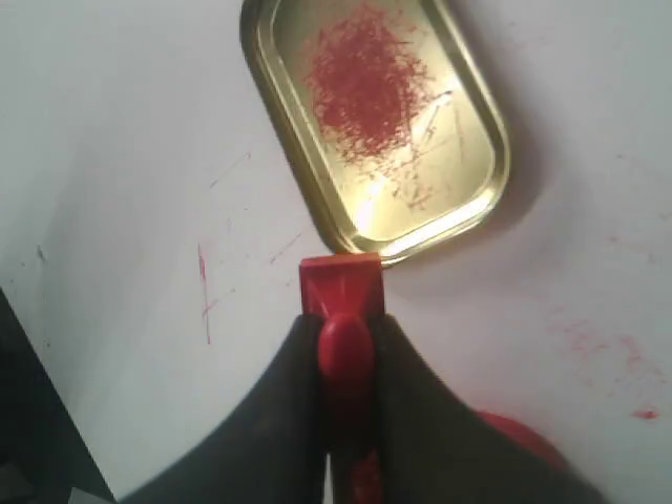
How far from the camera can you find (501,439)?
0.07m

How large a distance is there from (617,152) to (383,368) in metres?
0.11

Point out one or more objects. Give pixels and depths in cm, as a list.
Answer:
- red stamp (342, 289): 11.3 cm
- gold tin (377, 116): 19.6 cm

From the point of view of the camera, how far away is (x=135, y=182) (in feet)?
0.96

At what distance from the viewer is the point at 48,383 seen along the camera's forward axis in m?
0.37

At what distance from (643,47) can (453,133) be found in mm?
59

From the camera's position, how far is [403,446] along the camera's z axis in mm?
69

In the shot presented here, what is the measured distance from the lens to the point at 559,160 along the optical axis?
0.16 metres

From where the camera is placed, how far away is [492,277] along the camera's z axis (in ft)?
0.57

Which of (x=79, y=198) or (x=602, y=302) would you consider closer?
(x=602, y=302)

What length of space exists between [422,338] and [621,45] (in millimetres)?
114

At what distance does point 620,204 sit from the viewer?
0.15m

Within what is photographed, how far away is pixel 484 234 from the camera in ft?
0.58

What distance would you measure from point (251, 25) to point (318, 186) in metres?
0.08

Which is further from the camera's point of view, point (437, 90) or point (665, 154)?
point (437, 90)

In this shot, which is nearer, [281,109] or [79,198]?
[281,109]

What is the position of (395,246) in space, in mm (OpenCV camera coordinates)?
(23, 6, 193)

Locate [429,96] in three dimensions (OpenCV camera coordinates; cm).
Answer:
(3.4, -4.7, 18.3)
